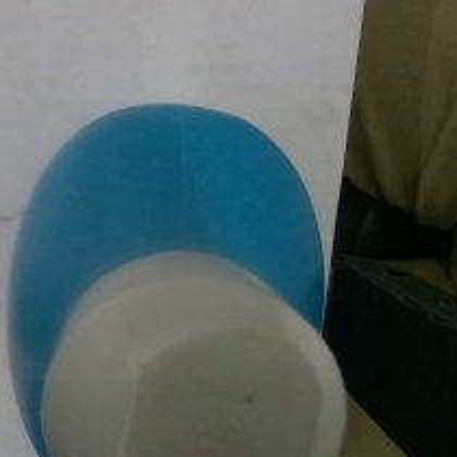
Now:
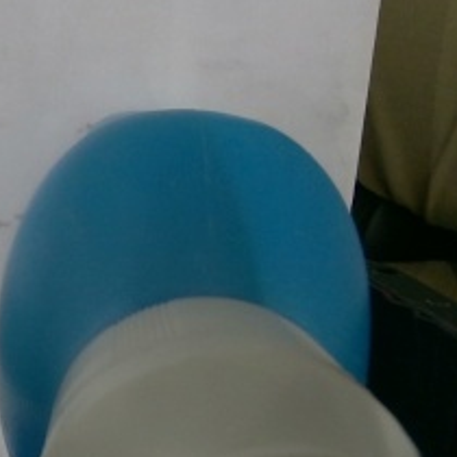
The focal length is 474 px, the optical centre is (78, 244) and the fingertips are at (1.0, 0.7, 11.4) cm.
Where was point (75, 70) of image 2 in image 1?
[76, 73]
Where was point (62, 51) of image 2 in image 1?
[63, 55]
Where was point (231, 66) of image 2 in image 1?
[223, 70]
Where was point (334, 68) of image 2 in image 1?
[320, 72]
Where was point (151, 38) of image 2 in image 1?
[147, 43]
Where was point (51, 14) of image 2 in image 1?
[54, 20]
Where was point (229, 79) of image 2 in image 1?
[222, 82]
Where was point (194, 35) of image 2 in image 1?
[188, 41]
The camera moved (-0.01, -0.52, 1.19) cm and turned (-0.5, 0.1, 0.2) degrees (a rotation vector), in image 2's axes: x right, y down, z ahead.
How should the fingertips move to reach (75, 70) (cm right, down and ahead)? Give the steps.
Match in image 1: (76, 73)
Lens distortion: small
With the camera's turn undone = (76, 73) rotated by (0.5, -0.1, -0.2) degrees = (75, 68)
Shift in y = 68 − 70 = -2 px, too small to triangulate
Depth ≈ 21.1 cm
Right of the camera = (x − centre x) × depth ÷ focal length = (75 − 78) × 21.1 ÷ 474 = -0.1 cm
Down from the camera = (y − centre y) × depth ÷ focal length = (70 − 244) × 21.1 ÷ 474 = -7.7 cm
Offset = (right, down, depth) − fingertips = (-0.1, -7.7, 21.1) − (1.0, 0.7, 11.4) = (-1.1, -8.4, 9.7) cm
Between the fingers? no
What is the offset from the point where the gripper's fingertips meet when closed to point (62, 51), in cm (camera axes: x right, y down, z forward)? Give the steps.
Match in image 1: (63, 55)
Lens distortion: small
With the camera's turn undone = (63, 55) rotated by (0.5, -0.1, -0.2) degrees = (61, 50)
Shift in x = 61 − 62 = -1 px, too small to triangulate
Depth ≈ 21.0 cm
Right of the camera = (x − centre x) × depth ÷ focal length = (62 − 78) × 21.0 ÷ 474 = -0.7 cm
Down from the camera = (y − centre y) × depth ÷ focal length = (51 − 244) × 21.0 ÷ 474 = -8.6 cm
Offset = (right, down, depth) − fingertips = (-0.7, -8.6, 21.0) − (1.0, 0.7, 11.4) = (-1.7, -9.3, 9.6) cm
Between the fingers? no
